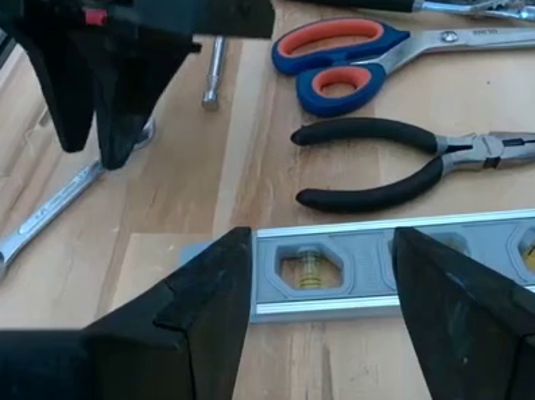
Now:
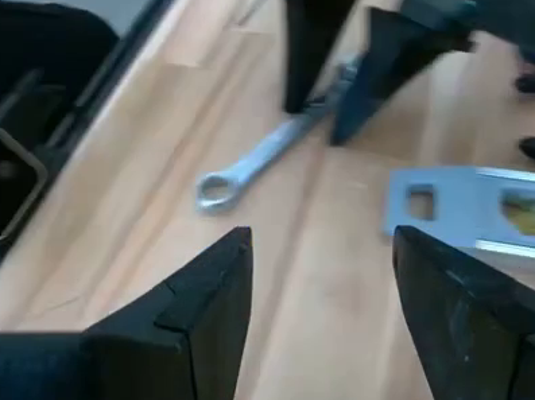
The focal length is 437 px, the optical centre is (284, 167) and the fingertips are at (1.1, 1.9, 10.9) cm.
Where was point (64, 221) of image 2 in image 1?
out of view
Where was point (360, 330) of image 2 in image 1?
out of view
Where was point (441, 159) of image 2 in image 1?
[233, 228]
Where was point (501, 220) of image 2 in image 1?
[277, 279]
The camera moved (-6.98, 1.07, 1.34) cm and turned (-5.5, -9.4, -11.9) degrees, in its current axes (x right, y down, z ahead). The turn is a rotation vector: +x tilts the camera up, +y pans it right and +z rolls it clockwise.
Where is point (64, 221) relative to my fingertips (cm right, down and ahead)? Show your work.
Same point in image 1: out of view, so can't triangulate
Depth ≈ 22.1 cm
Right of the camera = (x − centre x) × depth / focal length = (64 − 284) × 22.1 / 437 = -11.1 cm
Down from the camera = (y − centre y) × depth / focal length = (221 − 167) × 22.1 / 437 = 2.7 cm
From the fingertips = (right, down, depth) − fingertips = (-11.1, 2.7, 22.1) − (1.1, 1.9, 10.9) = (-12.2, 0.8, 11.2) cm
Between the fingers? no
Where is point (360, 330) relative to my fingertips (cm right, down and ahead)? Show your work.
Same point in image 1: out of view, so can't triangulate
Depth ≈ 17.7 cm
Right of the camera = (x − centre x) × depth / focal length = (360 − 284) × 17.7 / 437 = 3.1 cm
Down from the camera = (y − centre y) × depth / focal length = (330 − 167) × 17.7 / 437 = 6.6 cm
From the fingertips = (right, down, depth) − fingertips = (3.1, 6.6, 17.7) − (1.1, 1.9, 10.9) = (2.0, 4.7, 6.8) cm
Between the fingers? no
